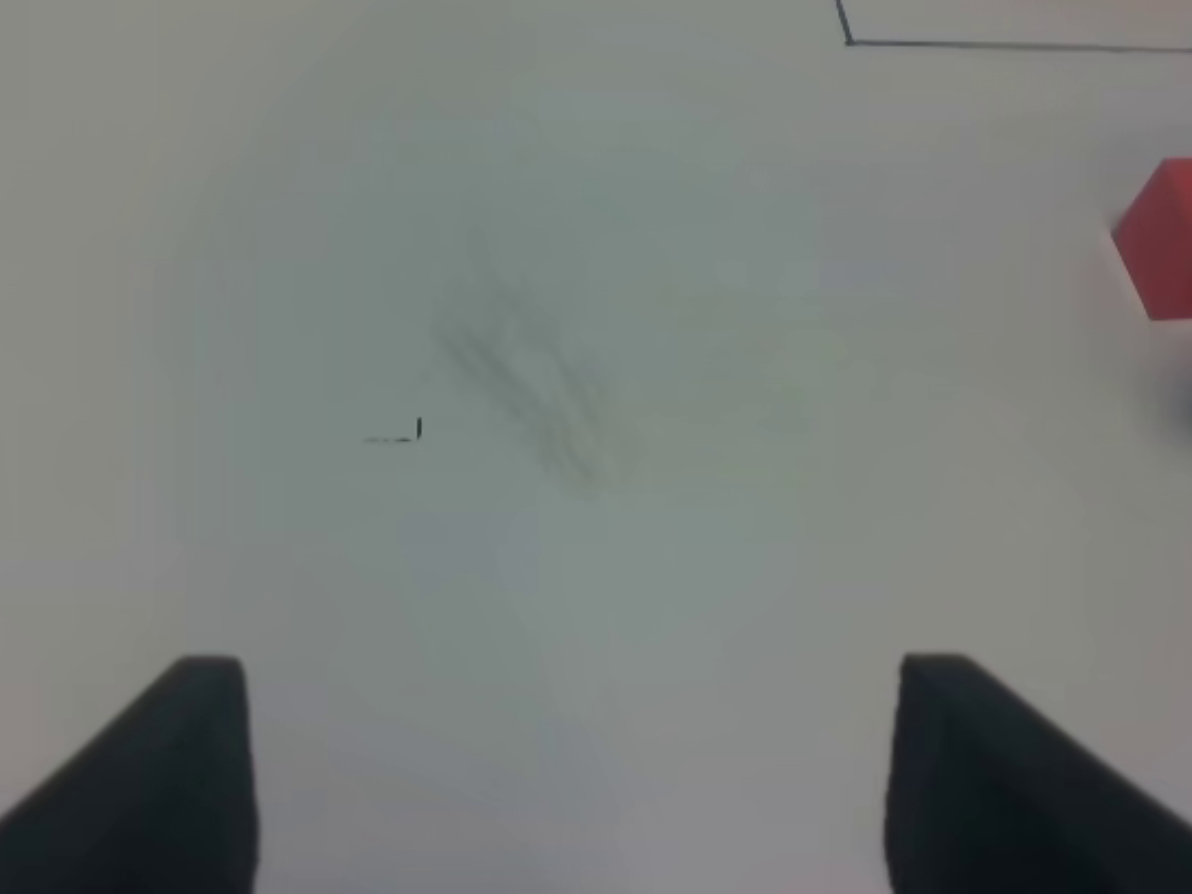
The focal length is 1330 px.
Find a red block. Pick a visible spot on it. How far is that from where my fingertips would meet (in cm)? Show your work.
Where the fingertips would meet: pixel (586, 699), depth ≈ 12.4 cm
Red block: pixel (1179, 233), depth ≈ 46.3 cm
Ahead = object depth − fingertip depth = 46.3 − 12.4 = 33.9 cm
Right of the fingertips ≈ 21.3 cm
Down from the fingertips ≈ -7.9 cm
Distance = √(ahead² + right² + down²) = √(33.9² + 21.3² + (-7.9)²) = 40.8 cm
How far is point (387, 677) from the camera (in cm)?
37.7
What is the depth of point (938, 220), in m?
0.500
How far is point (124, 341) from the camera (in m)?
0.438
